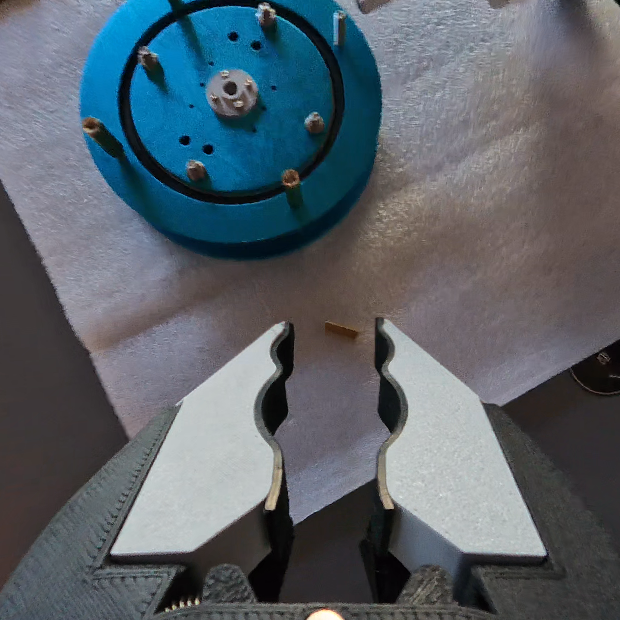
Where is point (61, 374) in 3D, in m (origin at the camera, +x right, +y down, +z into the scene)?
(-0.107, 0.030, 0.178)

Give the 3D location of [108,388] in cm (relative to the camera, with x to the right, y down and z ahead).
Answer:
(-8.5, 3.6, 17.4)

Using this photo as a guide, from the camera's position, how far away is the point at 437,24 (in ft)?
0.688

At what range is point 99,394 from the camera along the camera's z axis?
0.574 feet

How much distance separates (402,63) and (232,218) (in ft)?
0.391

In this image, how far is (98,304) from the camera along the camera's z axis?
7.19 inches

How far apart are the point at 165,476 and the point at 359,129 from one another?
0.148 metres

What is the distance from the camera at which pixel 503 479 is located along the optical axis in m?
0.069

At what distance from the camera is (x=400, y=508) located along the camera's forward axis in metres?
0.065

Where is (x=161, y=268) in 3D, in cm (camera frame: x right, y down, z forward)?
(-6.4, -1.6, 18.6)

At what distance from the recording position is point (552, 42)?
0.206 metres

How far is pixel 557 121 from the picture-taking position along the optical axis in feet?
0.641

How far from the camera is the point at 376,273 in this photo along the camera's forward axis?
181 millimetres

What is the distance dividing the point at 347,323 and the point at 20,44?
20.3cm

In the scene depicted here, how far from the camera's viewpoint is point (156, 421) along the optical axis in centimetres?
9.1
